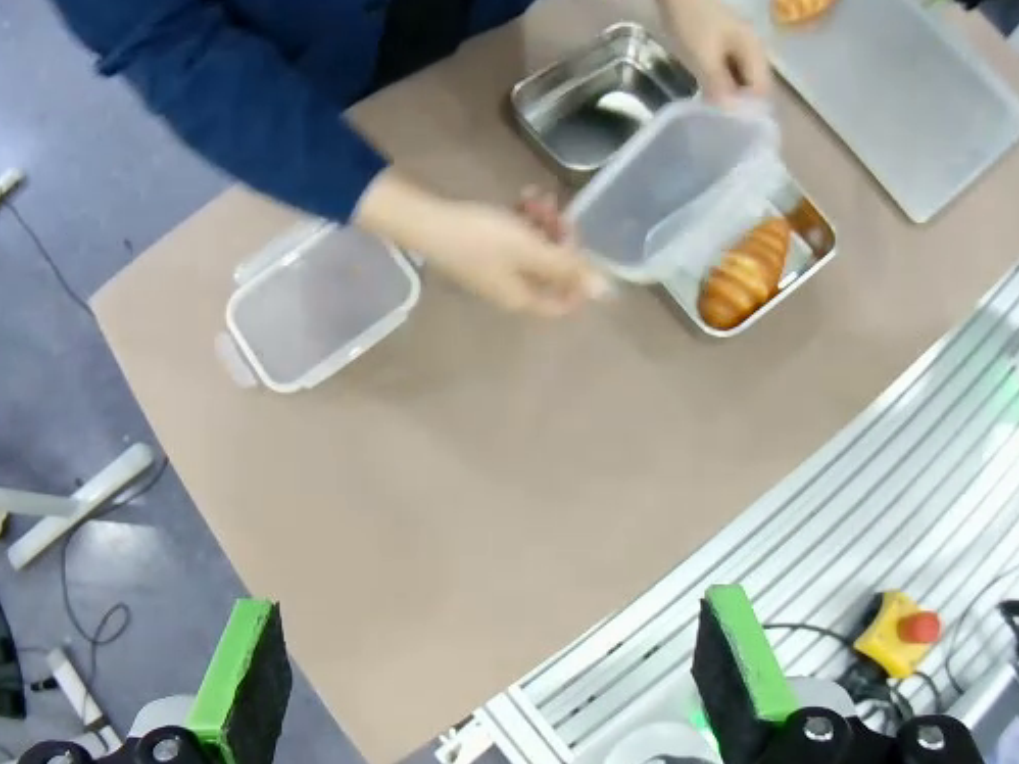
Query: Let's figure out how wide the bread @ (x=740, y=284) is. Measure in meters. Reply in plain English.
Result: In reality, the bread @ (x=740, y=284) is 0.062 meters wide.
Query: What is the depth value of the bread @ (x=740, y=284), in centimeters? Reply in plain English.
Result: Looking through the camera, the bread @ (x=740, y=284) is about 67.4 centimeters away.
